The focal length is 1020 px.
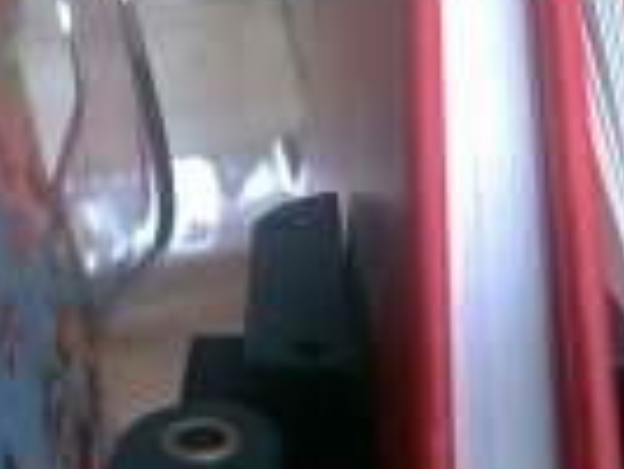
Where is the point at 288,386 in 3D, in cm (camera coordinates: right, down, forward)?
(-0.2, 1.2, 8.3)

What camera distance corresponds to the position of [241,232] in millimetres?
332

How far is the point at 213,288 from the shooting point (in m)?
0.325

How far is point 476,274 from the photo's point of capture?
2.81 inches

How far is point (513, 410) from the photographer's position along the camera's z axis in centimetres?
6.9

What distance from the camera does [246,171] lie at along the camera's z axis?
1.109 feet

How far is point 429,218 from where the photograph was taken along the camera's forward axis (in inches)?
2.85

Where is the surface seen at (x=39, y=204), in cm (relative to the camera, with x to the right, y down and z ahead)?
(-7.6, -0.8, 28.5)

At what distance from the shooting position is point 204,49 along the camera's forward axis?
0.344m

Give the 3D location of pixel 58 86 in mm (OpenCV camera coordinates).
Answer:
(-80, -47, 323)

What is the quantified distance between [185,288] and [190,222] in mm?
22

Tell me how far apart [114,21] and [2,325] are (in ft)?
0.229

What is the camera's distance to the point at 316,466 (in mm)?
84

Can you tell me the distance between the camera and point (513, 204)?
74 millimetres
